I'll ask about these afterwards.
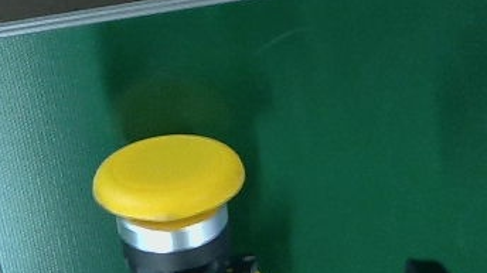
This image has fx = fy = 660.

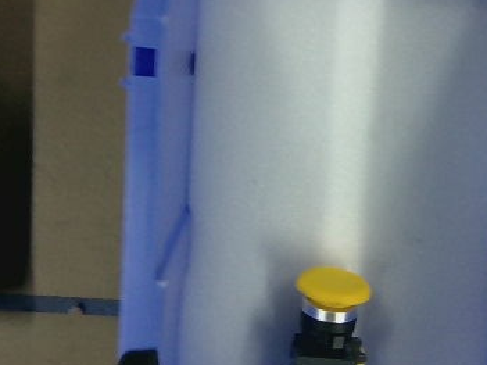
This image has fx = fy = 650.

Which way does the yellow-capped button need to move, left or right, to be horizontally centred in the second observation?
left
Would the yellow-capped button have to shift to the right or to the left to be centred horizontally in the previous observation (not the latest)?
right
